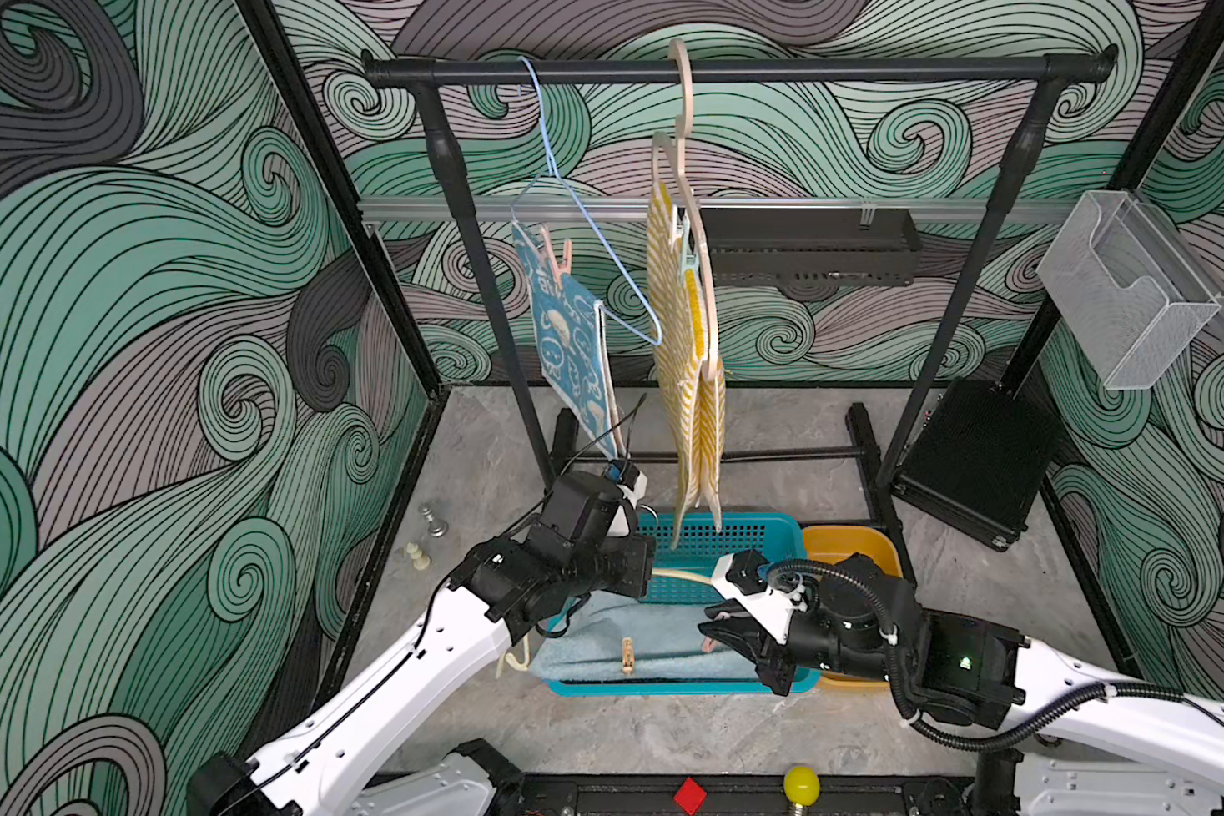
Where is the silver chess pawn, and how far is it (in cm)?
(438, 528), 100.4 cm
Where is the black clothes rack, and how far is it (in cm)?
(889, 460), 97.6 cm
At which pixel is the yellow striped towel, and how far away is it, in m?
(695, 401), 0.632 m
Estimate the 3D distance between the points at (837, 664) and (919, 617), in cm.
9.0
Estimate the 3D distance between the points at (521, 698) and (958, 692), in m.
0.60
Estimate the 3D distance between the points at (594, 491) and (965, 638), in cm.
34.6
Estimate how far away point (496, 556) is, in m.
0.53
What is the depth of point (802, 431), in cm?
116.4
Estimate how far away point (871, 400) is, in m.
1.21
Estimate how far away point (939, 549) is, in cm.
99.5
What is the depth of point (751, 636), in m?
0.57
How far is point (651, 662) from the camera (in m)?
0.77
